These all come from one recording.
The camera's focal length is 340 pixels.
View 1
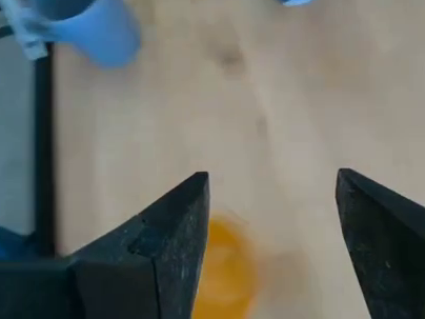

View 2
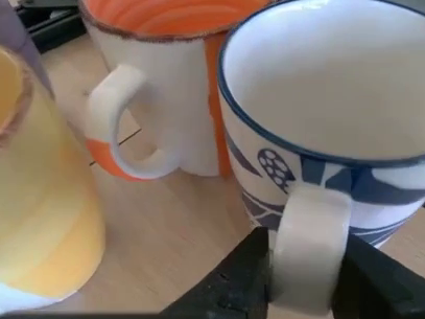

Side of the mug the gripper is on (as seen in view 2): left
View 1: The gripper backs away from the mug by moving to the right.
